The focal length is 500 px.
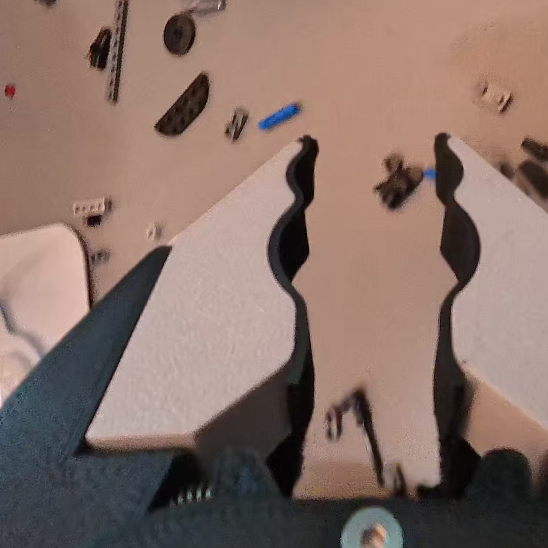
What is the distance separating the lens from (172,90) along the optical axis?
29.6 cm

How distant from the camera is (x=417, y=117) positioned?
0.200 metres

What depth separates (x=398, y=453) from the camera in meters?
0.229

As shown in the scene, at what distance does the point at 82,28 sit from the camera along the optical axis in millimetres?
343

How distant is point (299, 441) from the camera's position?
10.27 inches

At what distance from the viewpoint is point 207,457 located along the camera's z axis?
0.232ft

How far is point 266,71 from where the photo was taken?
0.819ft

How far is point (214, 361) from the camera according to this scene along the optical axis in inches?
3.07

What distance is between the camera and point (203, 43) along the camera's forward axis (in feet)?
0.905
